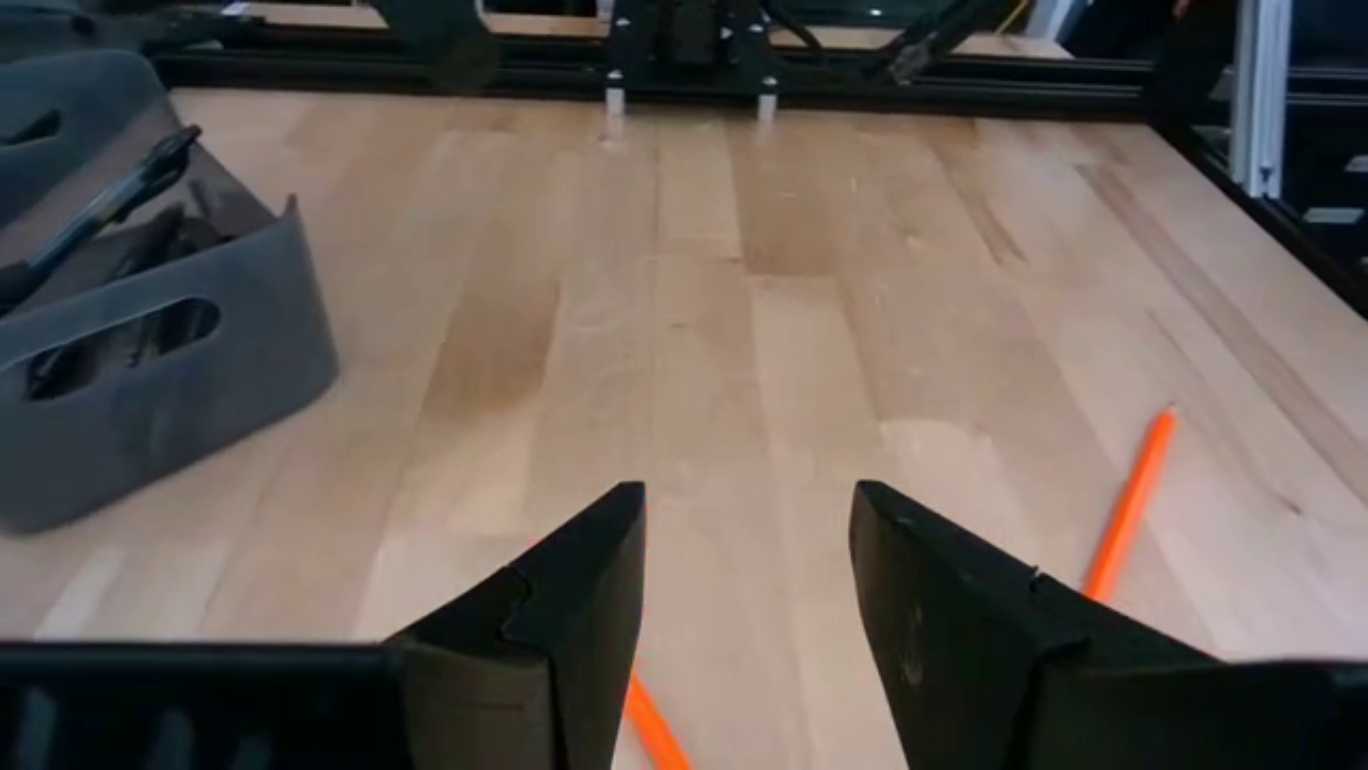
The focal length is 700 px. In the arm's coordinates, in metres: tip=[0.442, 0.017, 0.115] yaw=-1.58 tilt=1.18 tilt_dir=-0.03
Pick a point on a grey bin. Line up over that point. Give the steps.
Grey bin: pixel (92, 441)
Where the gripper would land: below the image
Error right in the image ≈ -0.207 m
Error up in the image ≈ 0.088 m
Image right, in the arm's axes = (cos(yaw), sin(yaw)) = (cos(-1.58), sin(-1.58)) = (-0.009, -1.000)
Image up, in the arm's axes = (-sin(yaw), cos(yaw)) = (1.000, -0.009)
Move = error right · image right + error up · image up = -0.207 · (-0.009, -1.000) + 0.088 · (1.000, -0.009) = (0.090, 0.206) m
Target = tip + move = (0.442, 0.017) + (0.090, 0.206) = (0.532, 0.223) m
Distance to move = √(0.090² + 0.206²) = 0.225 m
Lined up before the move (within 0.02 m)? 0.225 ≥ 0.02, so no
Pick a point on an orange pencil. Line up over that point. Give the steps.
Orange pencil: pixel (1123, 525)
Where the gripper would land: below the image
Error right in the image ≈ 0.155 m
Error up in the image ≈ 0.087 m
Image right, in the arm's axes = (cos(yaw), sin(yaw)) = (cos(-1.58), sin(-1.58)) = (-0.009, -1.000)
Image up, in the arm's axes = (-sin(yaw), cos(yaw)) = (1.000, -0.009)
Move = error right · image right + error up · image up = 0.155 · (-0.009, -1.000) + 0.087 · (1.000, -0.009) = (0.086, -0.156) m
Target = tip + move = (0.442, 0.017) + (0.086, -0.156) = (0.528, -0.139) m
Distance to move = √(0.086² + (-0.156)²) = 0.178 m
Lined up before the move (within 0.02 m)? 0.178 ≥ 0.02, so no
